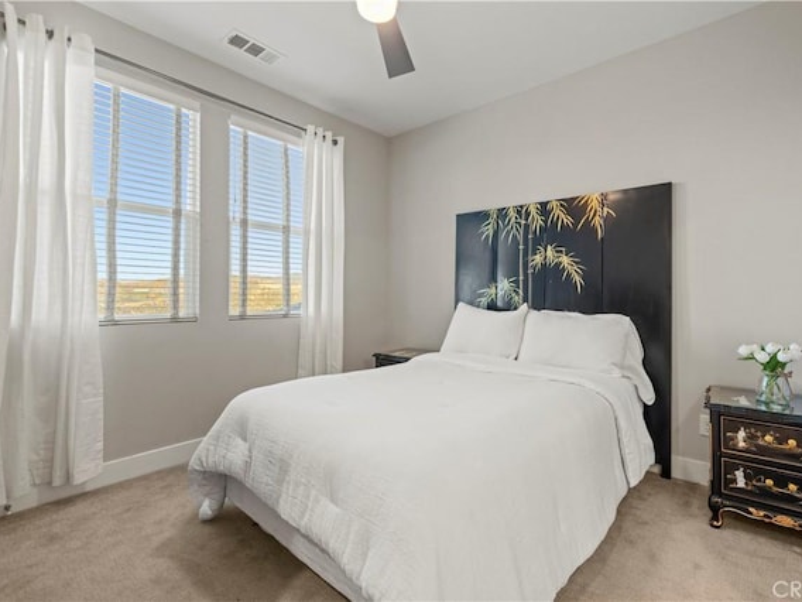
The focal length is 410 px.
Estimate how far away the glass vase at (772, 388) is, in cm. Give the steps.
Endpoints: (774, 372), (774, 408)
Physical size: about 17.5 cm
Size in pixels = 408 - 372 = 36 px
Depth = focal length * physical size / size in pixels = 410 * 17.5 / 36 = 199.3 cm
